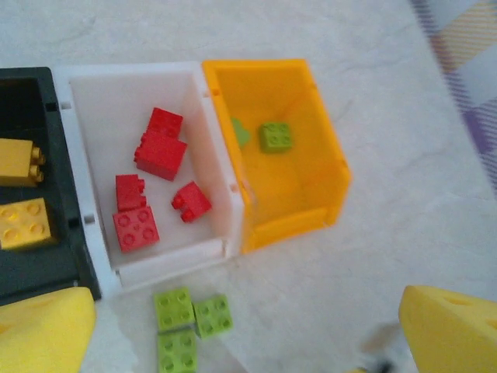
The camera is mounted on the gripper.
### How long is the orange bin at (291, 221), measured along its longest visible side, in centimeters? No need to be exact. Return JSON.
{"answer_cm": 18}

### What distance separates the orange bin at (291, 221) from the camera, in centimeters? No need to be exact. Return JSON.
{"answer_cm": 30}

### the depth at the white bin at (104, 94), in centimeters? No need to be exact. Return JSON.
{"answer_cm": 26}

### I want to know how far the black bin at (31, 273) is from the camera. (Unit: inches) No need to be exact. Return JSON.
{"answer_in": 10}

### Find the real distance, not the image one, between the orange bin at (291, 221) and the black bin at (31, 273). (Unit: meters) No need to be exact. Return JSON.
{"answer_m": 0.23}

